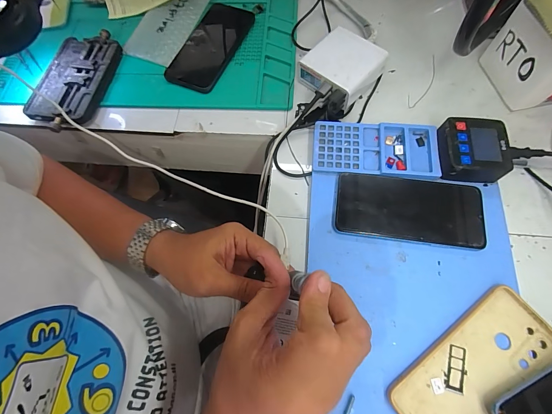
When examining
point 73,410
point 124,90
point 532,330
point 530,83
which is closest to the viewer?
point 73,410

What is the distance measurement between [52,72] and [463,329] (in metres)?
0.622

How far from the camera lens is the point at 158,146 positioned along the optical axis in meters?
0.446

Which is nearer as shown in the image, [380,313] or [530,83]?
[380,313]

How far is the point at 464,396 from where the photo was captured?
0.906ft

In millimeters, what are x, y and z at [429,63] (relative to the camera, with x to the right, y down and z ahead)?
(230, -215, 433)

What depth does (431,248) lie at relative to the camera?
32.7cm

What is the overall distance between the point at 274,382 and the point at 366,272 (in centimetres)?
18.7

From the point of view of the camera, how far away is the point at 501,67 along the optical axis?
0.388m

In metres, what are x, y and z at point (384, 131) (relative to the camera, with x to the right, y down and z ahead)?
(0.138, -0.096, 0.370)

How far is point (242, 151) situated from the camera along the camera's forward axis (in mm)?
435

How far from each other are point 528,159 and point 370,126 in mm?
191

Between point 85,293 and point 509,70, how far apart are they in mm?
554

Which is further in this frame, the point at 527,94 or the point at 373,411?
the point at 527,94

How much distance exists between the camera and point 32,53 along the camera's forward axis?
18.05 inches

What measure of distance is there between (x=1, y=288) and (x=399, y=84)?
483mm

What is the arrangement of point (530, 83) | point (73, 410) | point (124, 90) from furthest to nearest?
point (124, 90) → point (530, 83) → point (73, 410)

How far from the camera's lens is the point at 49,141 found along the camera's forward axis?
1.508ft

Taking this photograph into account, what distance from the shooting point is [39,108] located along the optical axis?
408 millimetres

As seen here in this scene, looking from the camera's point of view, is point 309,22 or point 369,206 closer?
point 369,206

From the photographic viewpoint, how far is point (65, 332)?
0.242 meters

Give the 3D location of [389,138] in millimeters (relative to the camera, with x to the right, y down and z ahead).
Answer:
(144, -86, 369)

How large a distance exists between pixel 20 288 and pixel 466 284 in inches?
15.56
